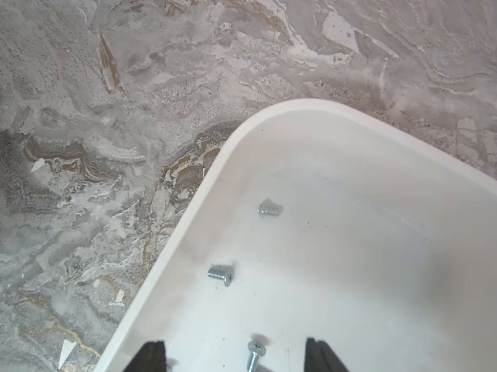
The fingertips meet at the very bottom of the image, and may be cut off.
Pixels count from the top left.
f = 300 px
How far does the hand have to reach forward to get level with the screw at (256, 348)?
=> 2.5 in
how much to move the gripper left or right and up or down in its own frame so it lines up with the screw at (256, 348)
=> 0.4 in to the right, 3.3 in down
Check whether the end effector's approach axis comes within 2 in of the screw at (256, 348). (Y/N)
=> N
